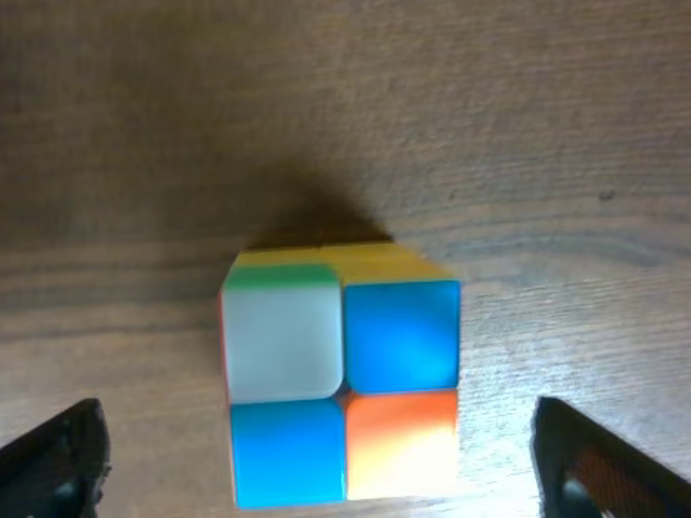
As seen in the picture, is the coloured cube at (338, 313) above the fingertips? yes
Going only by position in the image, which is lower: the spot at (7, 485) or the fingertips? the spot at (7, 485)
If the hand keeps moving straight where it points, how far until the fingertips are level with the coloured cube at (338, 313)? 0.013 meters
